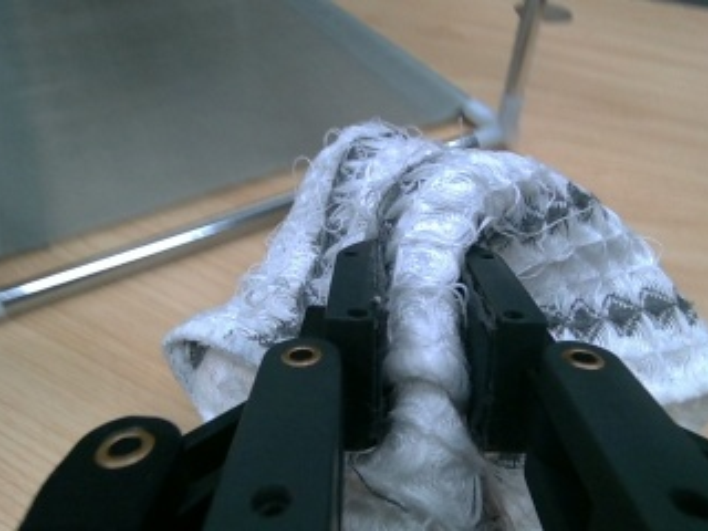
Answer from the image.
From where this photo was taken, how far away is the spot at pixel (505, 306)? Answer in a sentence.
In this image, the depth of the spot at pixel (505, 306) is roughly 7.8 centimeters.

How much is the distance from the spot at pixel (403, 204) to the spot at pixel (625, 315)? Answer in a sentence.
Measured point to point, the spot at pixel (403, 204) and the spot at pixel (625, 315) are 5.5 centimeters apart.

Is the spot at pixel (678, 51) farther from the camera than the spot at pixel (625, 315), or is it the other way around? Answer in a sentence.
Between the spot at pixel (678, 51) and the spot at pixel (625, 315), the object deeper in the scene is the spot at pixel (678, 51).

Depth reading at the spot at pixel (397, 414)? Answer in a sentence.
The distance from the camera to the spot at pixel (397, 414) is 8.1 centimeters.

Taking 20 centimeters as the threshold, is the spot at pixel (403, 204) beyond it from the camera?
no

